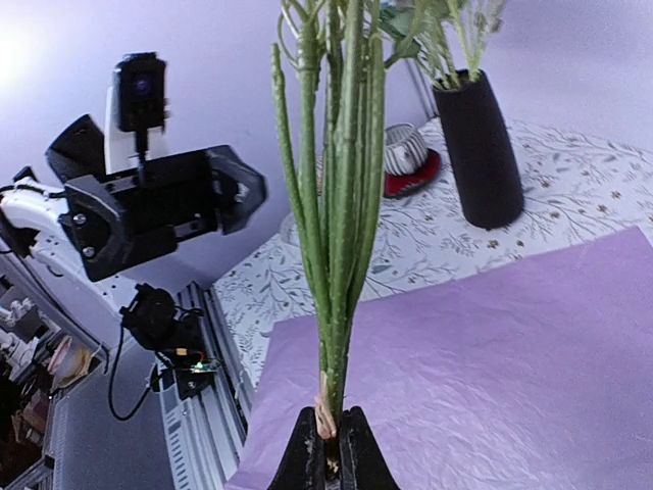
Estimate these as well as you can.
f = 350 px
> How much is the distance from point x=552, y=102 to point x=80, y=179 in cm?
Estimated: 70.6 cm.
> Roughly how far is point x=224, y=402 from point x=375, y=265 in the actual scene in cm?
It's about 30.3 cm.
> Relative to the camera, is point x=80, y=179 nearer than point x=565, y=116?
Yes.
> What distance separates point x=552, y=102 from the camera in cm?
Depth: 52.2 cm.
